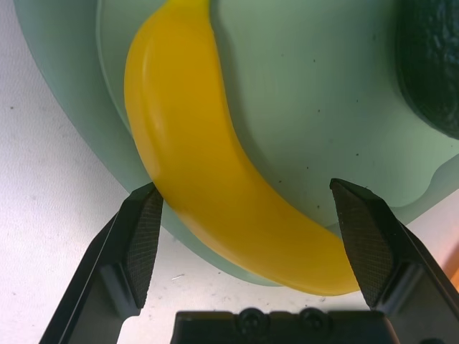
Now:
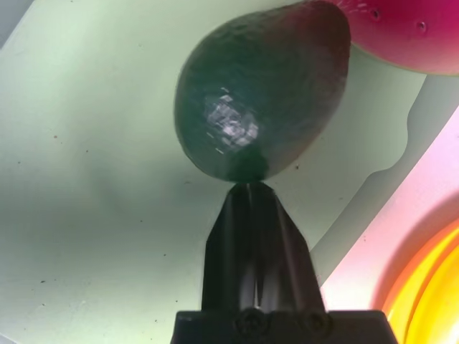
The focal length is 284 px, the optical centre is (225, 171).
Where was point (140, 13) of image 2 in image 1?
out of view
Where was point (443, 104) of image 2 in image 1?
out of view
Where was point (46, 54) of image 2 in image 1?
out of view
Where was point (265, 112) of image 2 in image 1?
moved
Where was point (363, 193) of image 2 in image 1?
out of view
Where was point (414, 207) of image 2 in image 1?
out of view
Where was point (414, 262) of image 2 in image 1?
out of view
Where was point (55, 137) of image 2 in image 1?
out of view
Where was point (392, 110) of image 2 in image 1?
out of view
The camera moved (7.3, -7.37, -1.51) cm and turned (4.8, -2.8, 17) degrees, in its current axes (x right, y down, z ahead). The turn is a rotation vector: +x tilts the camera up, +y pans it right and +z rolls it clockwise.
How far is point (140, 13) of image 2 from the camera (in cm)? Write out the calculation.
In image 1: out of view, so can't triangulate
Depth by eye ≈ 12.9 cm
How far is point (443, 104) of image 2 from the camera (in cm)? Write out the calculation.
In image 1: out of view, so can't triangulate
Depth by eye ≈ 15.6 cm
